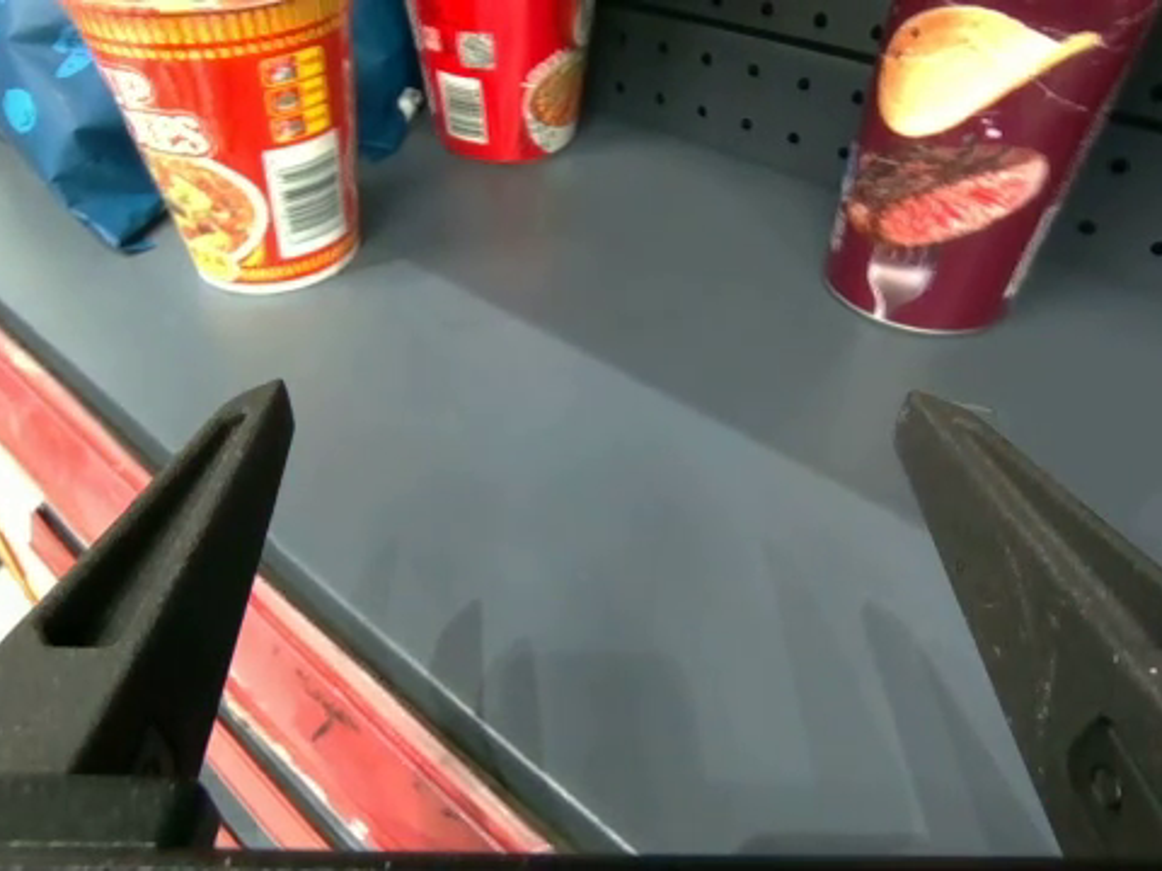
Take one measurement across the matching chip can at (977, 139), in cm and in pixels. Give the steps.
Real size ≈ 6.7 cm
Edges: (873, 87), (1067, 184)
Apparent size = √((1067 − 873)² + (184 − 87)²) = 217 px
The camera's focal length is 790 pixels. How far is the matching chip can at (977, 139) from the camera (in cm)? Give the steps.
Depth = focal length × real size / apparent size = 790 × 6.7 / 217 = 24.4 cm
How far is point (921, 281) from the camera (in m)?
0.268
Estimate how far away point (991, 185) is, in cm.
24.1
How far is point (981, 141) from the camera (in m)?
0.232
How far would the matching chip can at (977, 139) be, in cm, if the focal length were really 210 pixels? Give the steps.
Depth = focal length × real size / apparent size = 210 × 6.7 / 217 = 6.5 cm
